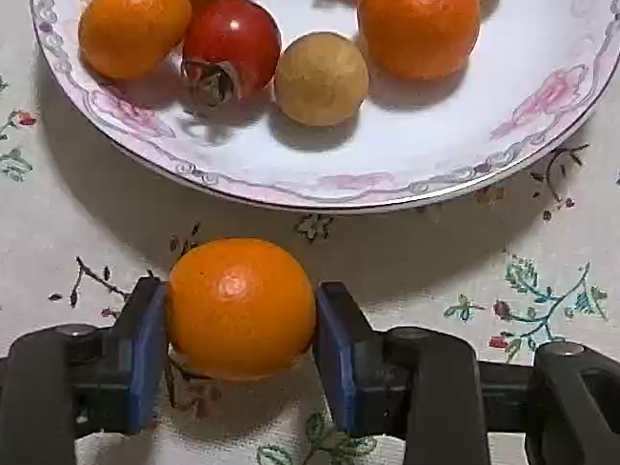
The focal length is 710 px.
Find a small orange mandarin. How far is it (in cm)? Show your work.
Location: (240, 308)
Edges: (240, 237), (240, 382)
Size in the image = 382 - 237 = 145 px
Actual size ~ 2.8 cm
Distance = focal length * actual size / size in the image = 710 * 2.8 / 145 = 13.7 cm
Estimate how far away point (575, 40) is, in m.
0.187
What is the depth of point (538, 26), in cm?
20.3
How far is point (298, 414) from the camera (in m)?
0.166
